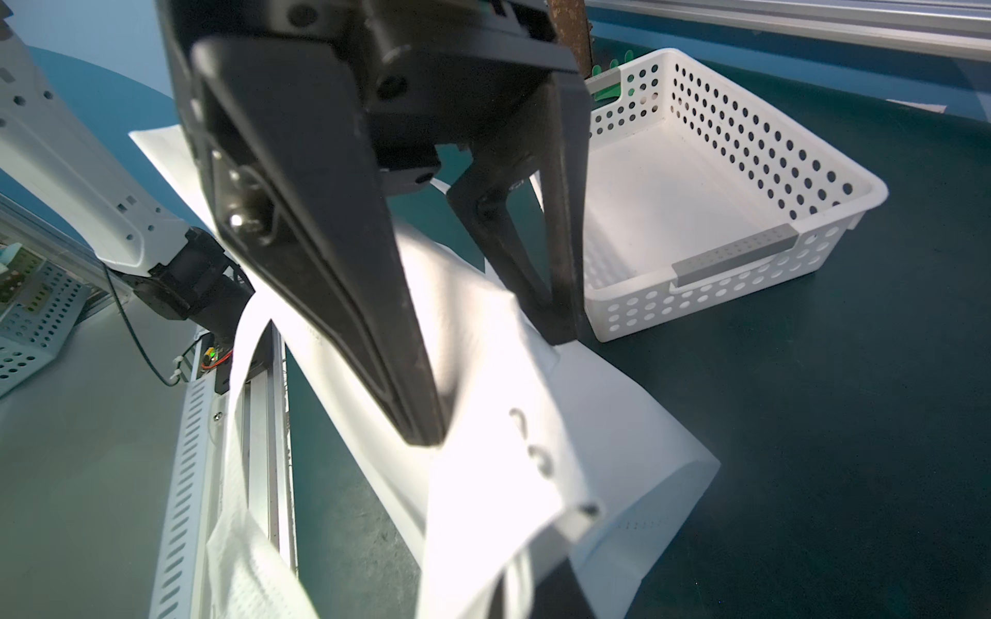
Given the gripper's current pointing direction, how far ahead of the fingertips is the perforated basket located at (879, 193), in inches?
6.9
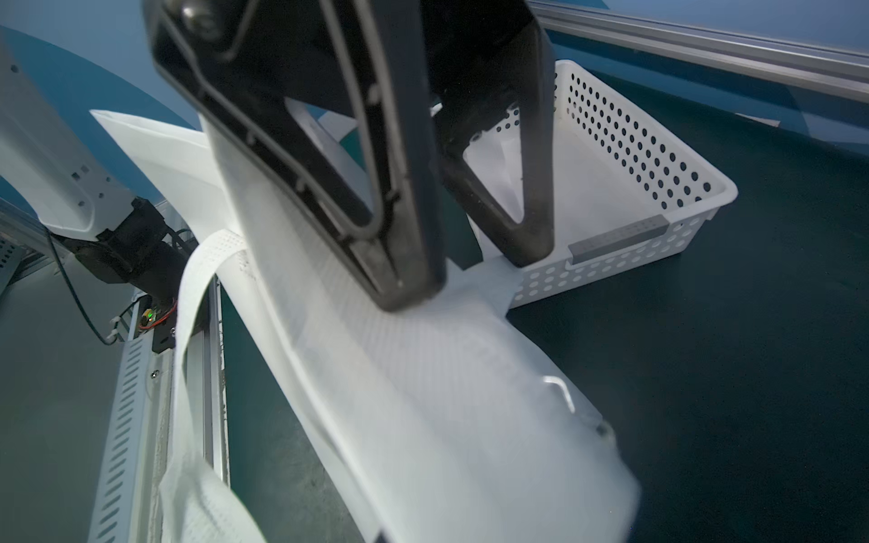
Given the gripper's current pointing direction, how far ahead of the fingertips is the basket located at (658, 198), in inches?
10.5
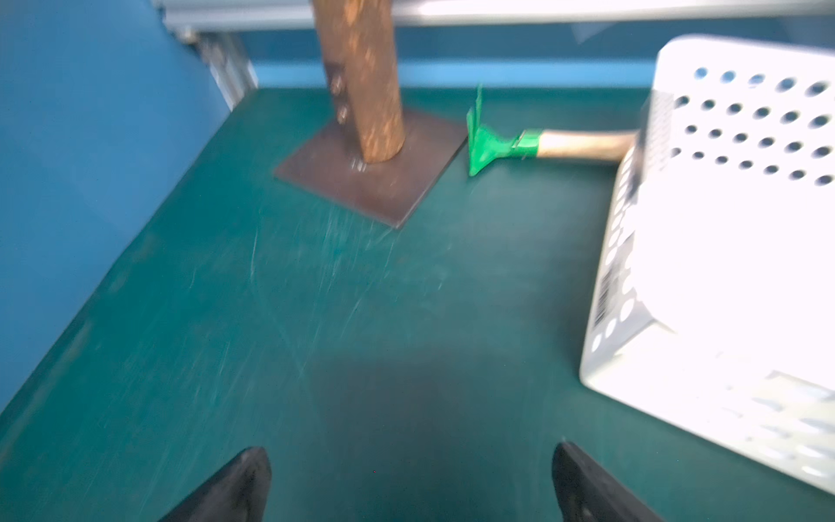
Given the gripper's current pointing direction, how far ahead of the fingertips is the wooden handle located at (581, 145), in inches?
7.5
